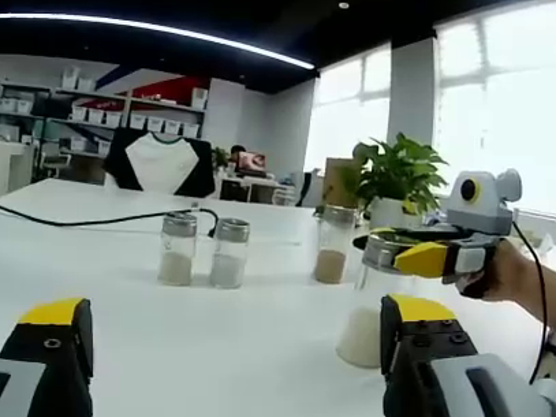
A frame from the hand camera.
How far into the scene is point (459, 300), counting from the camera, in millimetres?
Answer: 411 mm
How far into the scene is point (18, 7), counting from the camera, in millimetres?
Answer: 1875 mm
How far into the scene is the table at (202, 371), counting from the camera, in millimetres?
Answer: 199 mm
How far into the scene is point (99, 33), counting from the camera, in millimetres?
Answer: 3292 mm
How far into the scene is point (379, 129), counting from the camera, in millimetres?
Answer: 3084 mm
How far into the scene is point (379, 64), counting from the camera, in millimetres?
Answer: 3055 mm
